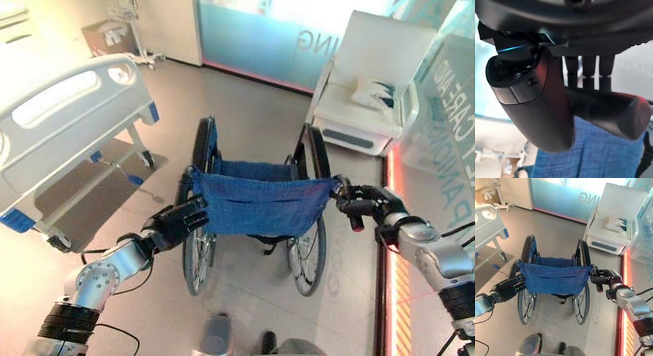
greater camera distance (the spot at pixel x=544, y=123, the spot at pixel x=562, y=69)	the spot at pixel x=562, y=69
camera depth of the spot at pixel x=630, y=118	0.07m
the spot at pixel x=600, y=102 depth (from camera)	0.08m
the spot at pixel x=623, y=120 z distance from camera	0.07m
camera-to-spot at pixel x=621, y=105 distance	0.07m
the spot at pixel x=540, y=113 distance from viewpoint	0.06m
